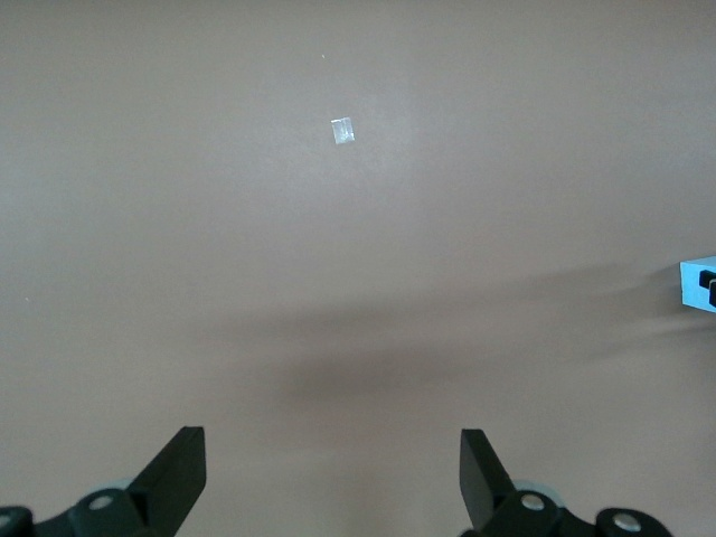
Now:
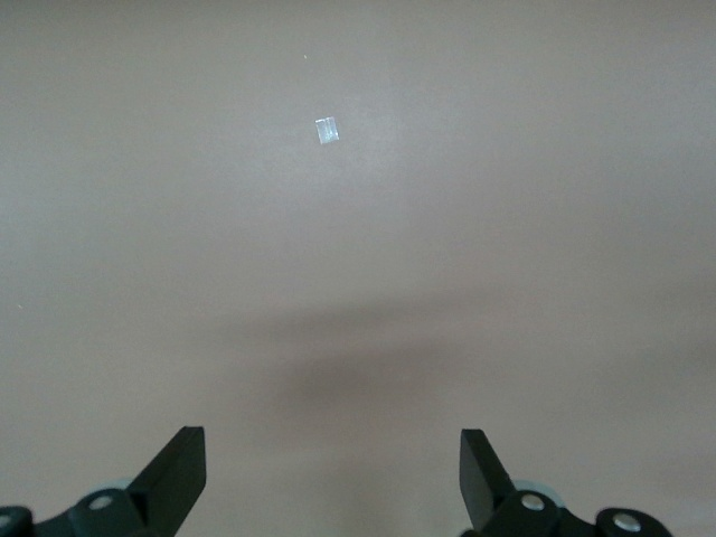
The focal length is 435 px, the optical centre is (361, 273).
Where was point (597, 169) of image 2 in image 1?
[612, 178]
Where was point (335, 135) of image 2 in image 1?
[350, 136]
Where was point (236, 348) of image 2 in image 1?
[244, 347]
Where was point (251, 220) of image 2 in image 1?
[263, 219]
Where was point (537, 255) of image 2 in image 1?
[549, 262]
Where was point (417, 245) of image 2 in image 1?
[430, 249]
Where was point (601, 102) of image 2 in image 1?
[617, 111]
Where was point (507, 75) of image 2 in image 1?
[524, 81]
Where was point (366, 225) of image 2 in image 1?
[379, 227]
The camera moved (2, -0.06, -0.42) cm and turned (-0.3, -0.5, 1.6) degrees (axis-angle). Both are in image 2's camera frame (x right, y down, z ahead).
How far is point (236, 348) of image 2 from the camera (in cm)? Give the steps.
In image 1: (244, 347)
Lens distortion: small
With the camera's turn undone = (244, 347) rotated by (0.3, 0.5, -1.6) degrees = (250, 348)
Disparity in x = 250 - 236 = 14 px
Pixels from centre = 250 - 361 = -111 px
Depth = (focal length * move right - pixels from centre * move ahead) / disparity = (435 * 2 - (-111) * (-0.42)) / 14 = (870 - 46.62) / 14 = 823.38 / 14 = 58.8 cm
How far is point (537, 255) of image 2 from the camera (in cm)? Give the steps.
In image 1: (549, 262)
Lens distortion: small
With the camera's turn undone = (549, 262) rotated by (0.3, 0.5, -1.6) degrees = (553, 254)
Disparity in x = 553 - 537 = 16 px
Pixels from centre = 553 - 361 = 192 px
Depth = (focal length * move right - pixels from centre * move ahead) / disparity = (435 * 2 - 192 * (-0.42)) / 16 = (870 - (-80.64)) / 16 = 950.64 / 16 = 59.4 cm
